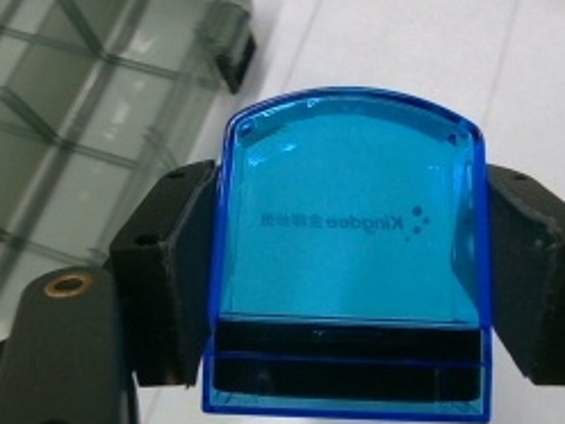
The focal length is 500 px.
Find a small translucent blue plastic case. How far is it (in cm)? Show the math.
Location: (351, 295)
Endpoints: (345, 415), (357, 89)
Span in pixels = √((357 − 345)² + (415 − 89)²) = 326 px
True span ≈ 5.8 cm
Distance = focal length × true span / span in pixels = 500 × 5.8 / 326 = 8.9 cm
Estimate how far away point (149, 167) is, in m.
0.184
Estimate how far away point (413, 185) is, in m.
0.090
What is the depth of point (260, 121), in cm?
8.8
